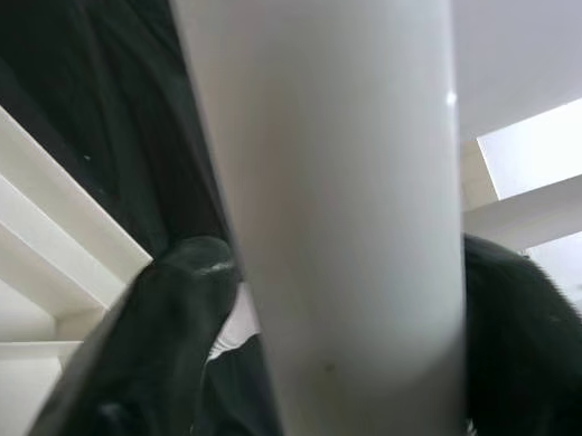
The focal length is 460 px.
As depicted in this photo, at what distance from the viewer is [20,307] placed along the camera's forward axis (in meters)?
0.306

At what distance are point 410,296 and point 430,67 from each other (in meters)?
0.031

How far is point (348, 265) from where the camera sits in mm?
62

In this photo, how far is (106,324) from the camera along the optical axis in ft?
0.219

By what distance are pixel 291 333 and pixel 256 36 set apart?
4.1 cm

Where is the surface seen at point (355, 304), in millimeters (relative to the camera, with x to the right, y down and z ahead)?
(9, 12, 63)

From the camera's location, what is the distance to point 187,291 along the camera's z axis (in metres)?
0.073

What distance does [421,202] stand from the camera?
6.1 cm

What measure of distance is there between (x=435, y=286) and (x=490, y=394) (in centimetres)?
1.7

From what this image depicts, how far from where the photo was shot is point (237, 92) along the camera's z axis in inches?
2.31

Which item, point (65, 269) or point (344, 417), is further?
point (65, 269)

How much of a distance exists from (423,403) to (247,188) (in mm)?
42

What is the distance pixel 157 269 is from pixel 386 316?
39 millimetres

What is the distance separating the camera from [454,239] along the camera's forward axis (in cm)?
6.6

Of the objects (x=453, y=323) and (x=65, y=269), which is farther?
(x=65, y=269)

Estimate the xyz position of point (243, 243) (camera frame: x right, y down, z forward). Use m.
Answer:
(-0.007, 0.004, 0.067)

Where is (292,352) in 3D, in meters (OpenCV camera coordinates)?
(0.000, 0.020, 0.068)

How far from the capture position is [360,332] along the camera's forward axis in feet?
0.211

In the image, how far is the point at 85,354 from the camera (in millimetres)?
63

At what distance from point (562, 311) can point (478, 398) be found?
18 millimetres

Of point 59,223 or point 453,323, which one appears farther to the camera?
point 59,223
